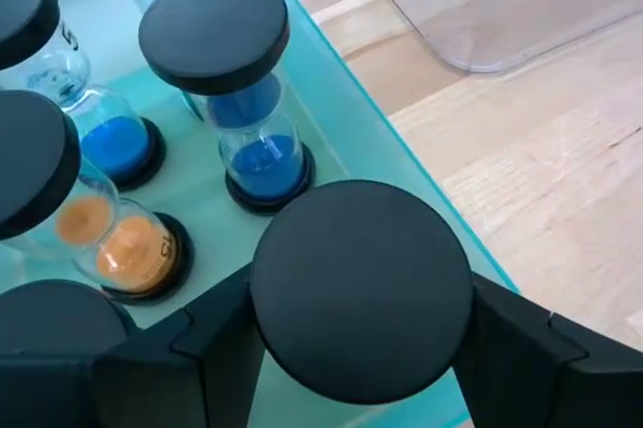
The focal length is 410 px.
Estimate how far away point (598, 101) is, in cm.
21.9
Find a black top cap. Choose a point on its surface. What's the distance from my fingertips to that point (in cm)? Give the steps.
Where the fingertips would meet: at (351, 276), depth ~ 11.0 cm
Black top cap: at (213, 27), depth ~ 12.3 cm
Ahead = object depth - fingertip depth = 12.3 - 11.0 = 1.3 cm
Right of the fingertips ~ -4.0 cm
Down from the fingertips ~ -7.3 cm
Total distance = sqrt(ahead**2 + right**2 + down**2) = sqrt(1.3**2 + (-4.0)**2 + (-7.3)**2) = 8.4 cm
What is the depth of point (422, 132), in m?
0.220
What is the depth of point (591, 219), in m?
0.192
